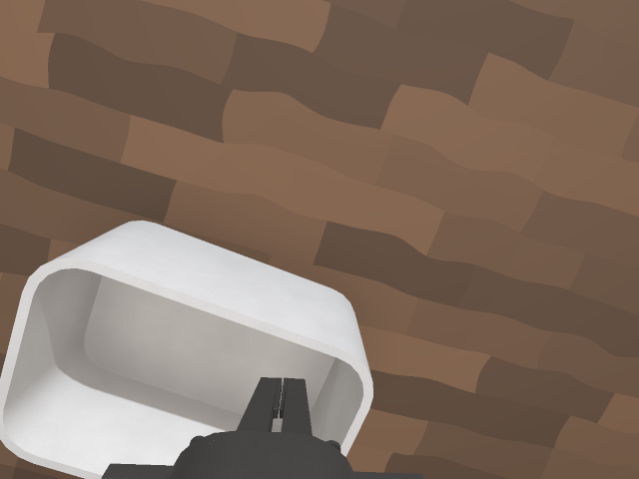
Question: Find out if the bin located at column 168, row 356 is farther than 210 millimeters from the camera
Write 1 for yes and 0 for no.
Answer: 1

Question: Is the point at column 83, row 353 more remote from the camera than the point at column 245, row 49? Write 1 for yes and 0 for no.
Answer: 1

Question: Could you work out the distance between the point at column 354, row 57 and the point at column 83, row 353? No need to be exact.
Answer: Somewhere around 261 millimeters.

Question: Camera-to-point at column 541, row 348 range? No need to be exact.
Answer: 304 millimeters.

Question: Is the point at column 225, row 429 located more distant from the camera compared to the point at column 51, row 435? Write 1 for yes and 0 for no.
Answer: 1

Question: Guess how far the point at column 354, row 57 is from the lens. No need to be exact.
Answer: Estimated at 252 millimeters.

Question: From this vantage point, how far off is the point at column 419, row 184? No need to be exact.
Answer: 272 millimeters.

